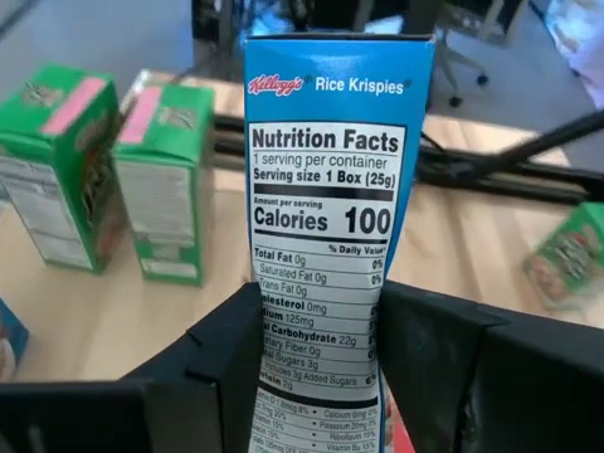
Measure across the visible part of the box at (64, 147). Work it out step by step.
Real size ≈ 12.2 cm
Endpoints: (29, 82), (117, 243)
Size in pixels = √((117 − 29)² + (243 − 82)²) = 183 px
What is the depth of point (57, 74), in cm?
24.0
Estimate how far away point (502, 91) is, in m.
2.507
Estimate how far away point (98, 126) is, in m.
0.242
